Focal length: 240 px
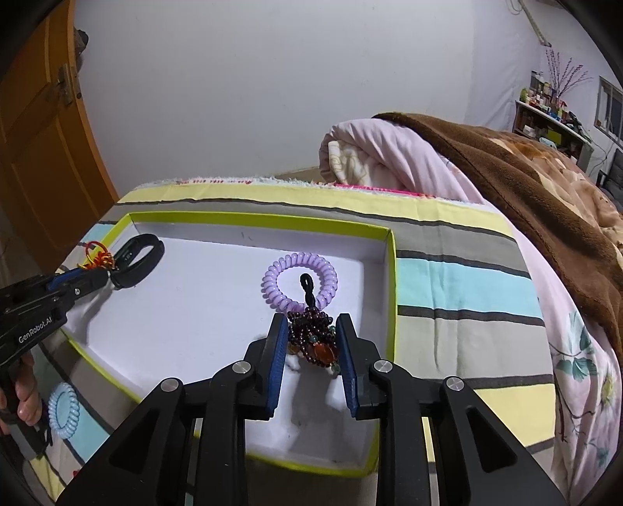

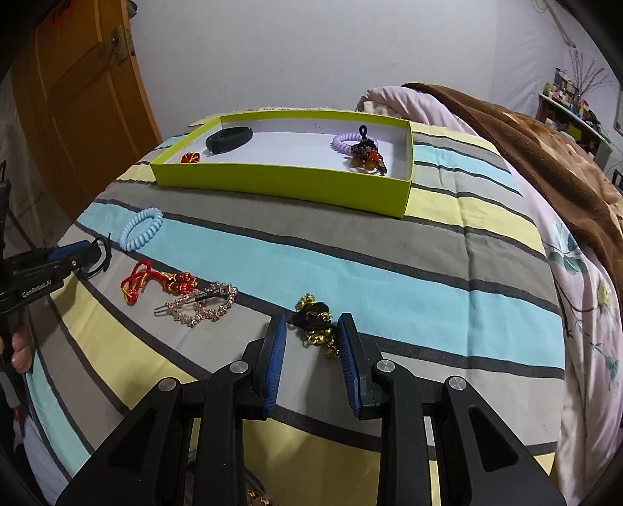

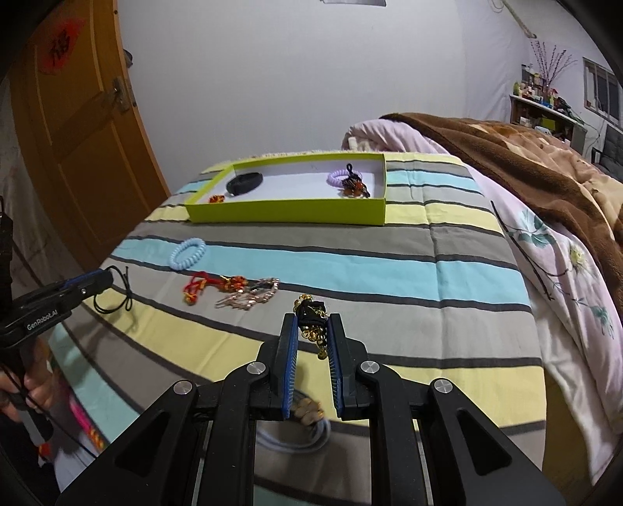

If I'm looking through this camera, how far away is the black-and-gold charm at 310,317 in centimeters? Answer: About 11.6 centimetres.
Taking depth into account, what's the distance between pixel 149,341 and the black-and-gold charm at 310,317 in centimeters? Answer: About 17.6 centimetres.
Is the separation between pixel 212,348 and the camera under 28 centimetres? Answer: Yep.
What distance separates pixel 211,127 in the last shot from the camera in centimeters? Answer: About 110.1 centimetres.
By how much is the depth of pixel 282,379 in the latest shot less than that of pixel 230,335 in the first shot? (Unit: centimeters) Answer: 7.6 centimetres.
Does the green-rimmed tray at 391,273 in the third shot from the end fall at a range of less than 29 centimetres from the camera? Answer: Yep.
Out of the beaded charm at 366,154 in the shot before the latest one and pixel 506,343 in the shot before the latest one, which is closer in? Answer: Pixel 506,343 in the shot before the latest one.
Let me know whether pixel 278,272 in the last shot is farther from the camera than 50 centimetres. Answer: Nope.
